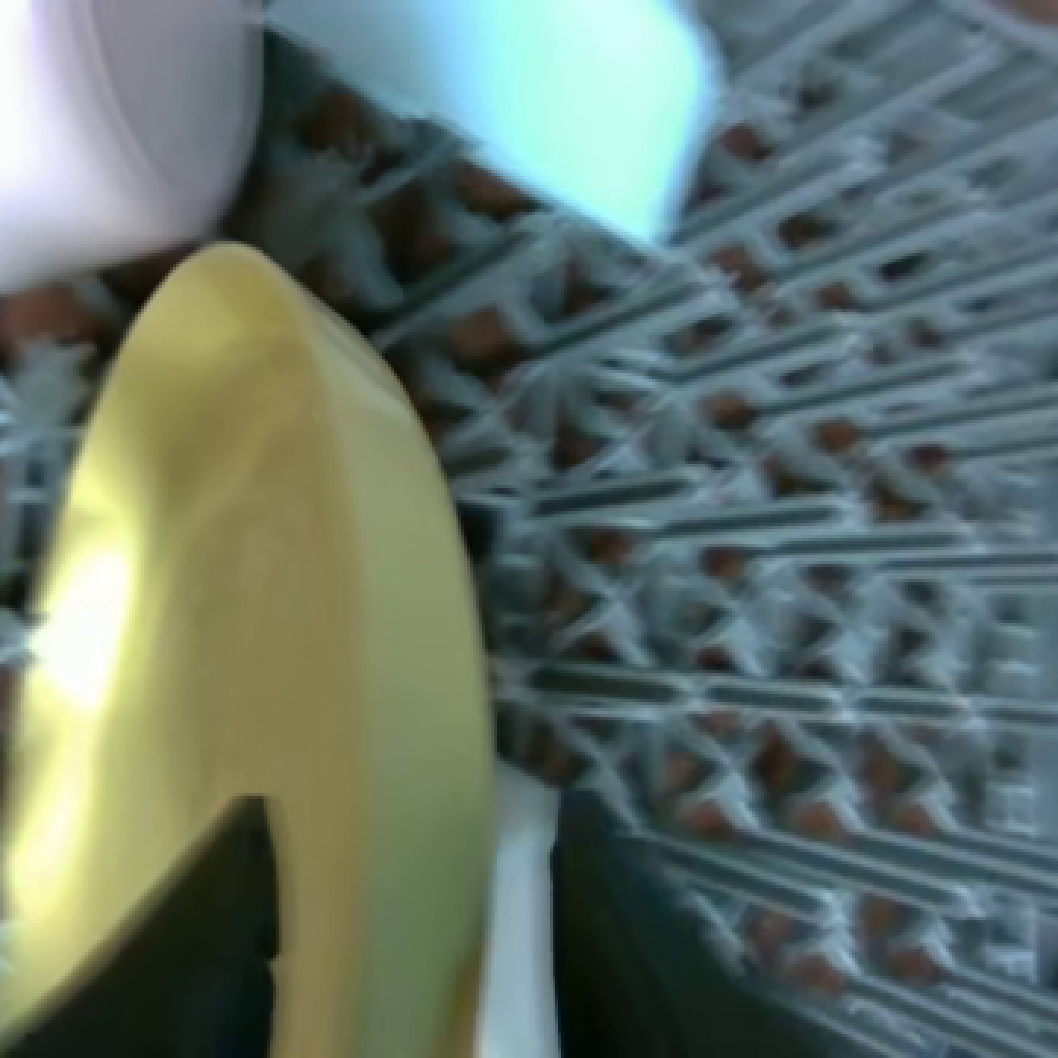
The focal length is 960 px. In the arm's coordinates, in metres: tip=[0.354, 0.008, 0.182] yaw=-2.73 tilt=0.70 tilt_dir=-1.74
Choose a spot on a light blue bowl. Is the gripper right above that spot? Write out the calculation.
Light blue bowl: pixel (492, 89)
Going straight down, the gripper lands at: (112, 738)
Gap right in the image ≈ 0.060 m
Gap up in the image ≈ 0.148 m
Image right, in the arm's axes = (cos(yaw), sin(yaw)) = (cos(-2.73), sin(-2.73)) = (-0.916, -0.400)
Image up, in the arm's axes = (-sin(yaw), cos(yaw)) = (0.400, -0.916)
Move = gap right · image right + gap up · image up = 0.060 · (-0.916, -0.400) + 0.148 · (0.400, -0.916) = (0.004, -0.160) m
Target = tip + move = (0.354, 0.008) + (0.004, -0.160) = (0.358, -0.152) m
Length of the move = √(0.004² + (-0.160)²) = 0.160 m
Lined up (within 0.02 m)? 0.160 ≥ 0.02, so no
